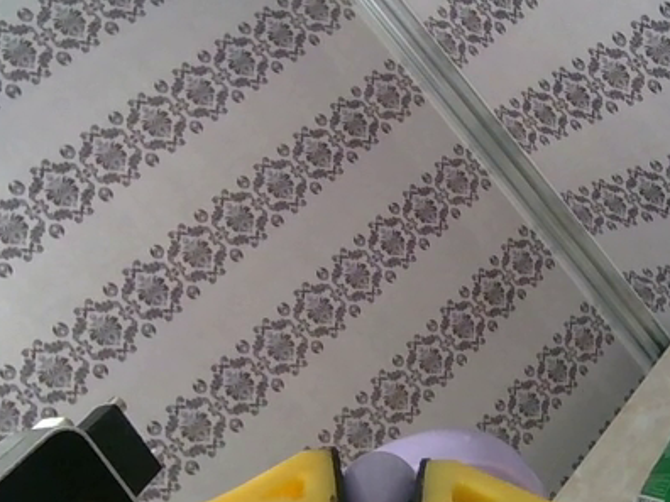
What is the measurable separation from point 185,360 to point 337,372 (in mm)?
167

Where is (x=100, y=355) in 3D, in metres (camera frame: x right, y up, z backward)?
(-0.234, -0.105, -0.683)

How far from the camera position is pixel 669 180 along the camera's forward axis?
0.674m

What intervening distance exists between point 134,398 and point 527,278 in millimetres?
486

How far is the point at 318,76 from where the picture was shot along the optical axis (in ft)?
2.590

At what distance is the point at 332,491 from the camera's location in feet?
0.264

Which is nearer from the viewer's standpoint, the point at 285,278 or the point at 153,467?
the point at 153,467

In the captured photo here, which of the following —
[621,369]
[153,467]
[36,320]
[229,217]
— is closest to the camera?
[153,467]

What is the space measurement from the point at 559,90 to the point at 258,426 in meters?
0.488

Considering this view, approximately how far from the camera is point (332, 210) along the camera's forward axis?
0.775 m

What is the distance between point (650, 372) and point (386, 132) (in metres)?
0.443

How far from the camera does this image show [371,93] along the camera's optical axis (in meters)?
0.807

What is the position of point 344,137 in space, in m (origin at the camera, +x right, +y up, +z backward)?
(0.012, 0.134, -0.790)

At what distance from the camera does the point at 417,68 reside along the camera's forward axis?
818mm

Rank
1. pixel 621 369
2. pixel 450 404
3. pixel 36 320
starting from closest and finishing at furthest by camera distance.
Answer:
1. pixel 36 320
2. pixel 450 404
3. pixel 621 369

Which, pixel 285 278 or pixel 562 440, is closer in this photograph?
pixel 285 278

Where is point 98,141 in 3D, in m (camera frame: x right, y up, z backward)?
(-0.245, 0.115, -0.708)

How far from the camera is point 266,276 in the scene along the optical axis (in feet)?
2.436

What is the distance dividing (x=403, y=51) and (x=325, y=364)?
0.391 metres

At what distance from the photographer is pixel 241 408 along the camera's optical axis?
717mm

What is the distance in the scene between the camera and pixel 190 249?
0.722 metres

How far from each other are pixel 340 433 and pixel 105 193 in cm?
36.0

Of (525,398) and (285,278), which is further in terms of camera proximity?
(525,398)
